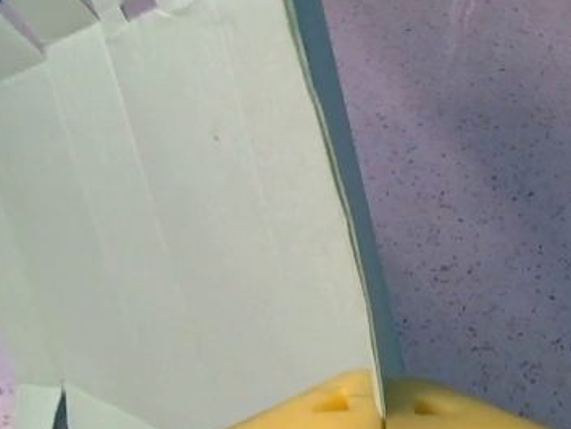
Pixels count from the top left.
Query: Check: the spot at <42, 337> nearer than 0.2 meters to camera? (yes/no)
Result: No
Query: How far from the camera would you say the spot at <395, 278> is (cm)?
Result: 36.7
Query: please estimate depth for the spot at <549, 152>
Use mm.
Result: 419
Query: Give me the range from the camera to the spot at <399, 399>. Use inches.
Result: 3.2
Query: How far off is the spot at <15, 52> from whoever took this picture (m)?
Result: 0.211
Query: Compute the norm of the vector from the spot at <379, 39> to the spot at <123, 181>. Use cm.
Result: 39.7
